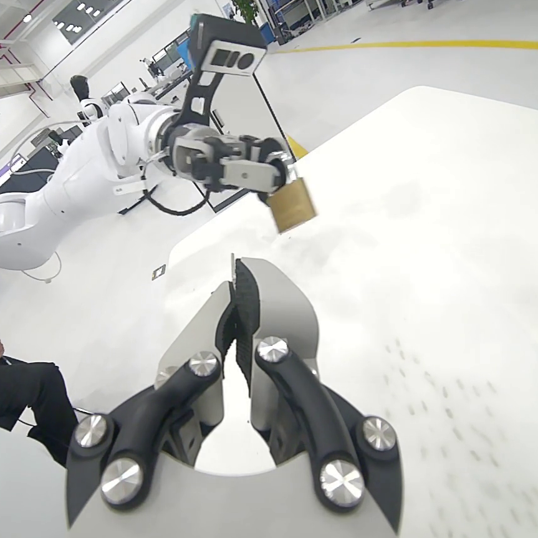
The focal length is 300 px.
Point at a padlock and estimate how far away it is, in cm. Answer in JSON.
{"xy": [291, 205], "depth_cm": 24.8}
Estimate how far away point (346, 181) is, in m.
0.467
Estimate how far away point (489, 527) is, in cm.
15.5
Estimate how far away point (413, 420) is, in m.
0.214
